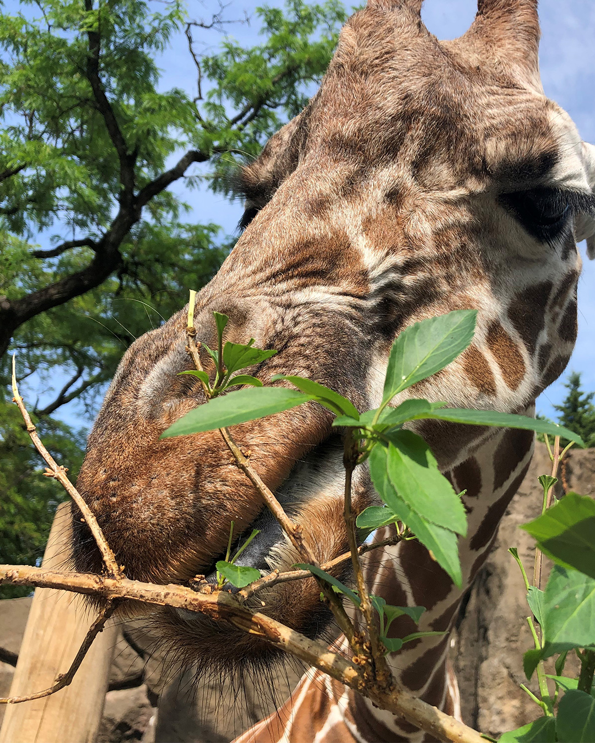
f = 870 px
camera distance: the leaf stem near column 358, row 571 less than the point at column 112, row 585?
Answer: Yes.
The point at column 569, row 599 — depth? (Unit: mm)
Answer: Around 404 millimeters.
Estimate the camera's range to the point at column 571, row 551. (Unit: mm)
Answer: Around 394 millimeters.
Estimate the camera's range to the point at column 404, row 490. (Unit: mm)
Answer: Around 386 millimeters.
How long would a straight line from the point at column 404, row 490 to the leaf stem near column 358, row 571 be? (Unit: mm)
Answer: Around 75 millimeters.
